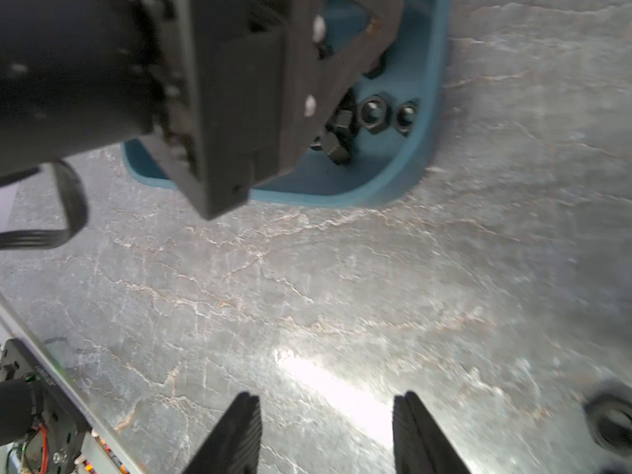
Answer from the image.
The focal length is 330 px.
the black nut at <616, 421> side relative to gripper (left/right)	Right.
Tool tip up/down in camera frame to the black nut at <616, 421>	Down.
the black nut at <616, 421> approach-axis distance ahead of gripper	3.6 cm.
